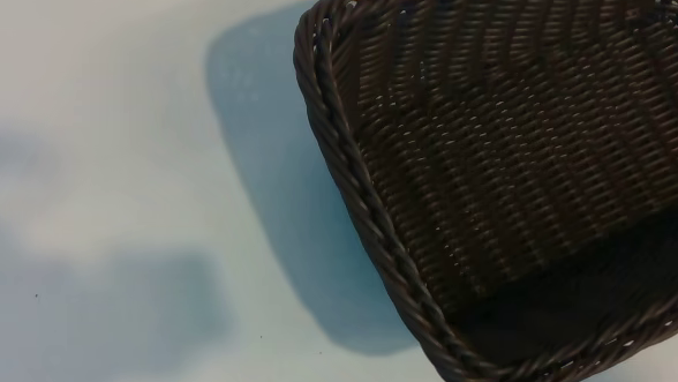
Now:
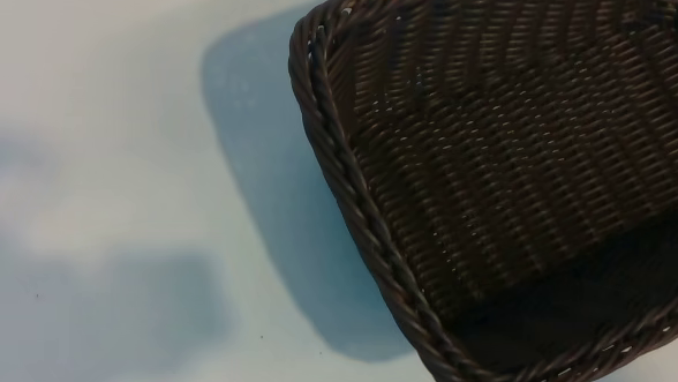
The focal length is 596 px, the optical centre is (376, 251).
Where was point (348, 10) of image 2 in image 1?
[353, 4]
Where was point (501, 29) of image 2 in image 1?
[504, 24]
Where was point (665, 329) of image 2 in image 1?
[668, 323]
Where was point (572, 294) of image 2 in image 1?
[574, 290]
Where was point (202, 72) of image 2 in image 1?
[206, 65]
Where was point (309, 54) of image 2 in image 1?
[314, 47]
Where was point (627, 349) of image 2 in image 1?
[630, 342]
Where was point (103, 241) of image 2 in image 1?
[106, 233]
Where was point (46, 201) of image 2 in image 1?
[50, 193]
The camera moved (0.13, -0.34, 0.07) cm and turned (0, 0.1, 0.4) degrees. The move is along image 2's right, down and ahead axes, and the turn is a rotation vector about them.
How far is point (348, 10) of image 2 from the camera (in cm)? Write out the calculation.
In image 1: (353, 4)
Lens distortion: small
Without the rotation = (353, 4) rotated by (0, -0.1, -0.4) degrees = (350, 4)
Disparity in y = 4 - 10 = -6 px, too small to triangulate
Depth ≈ 28.3 cm
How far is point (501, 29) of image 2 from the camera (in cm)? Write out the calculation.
In image 1: (504, 24)
Lens distortion: small
Without the rotation = (504, 24) rotated by (0, -0.1, -0.4) degrees = (501, 23)
Disparity in y = 23 - 29 = -6 px, too small to triangulate
Depth ≈ 35.7 cm
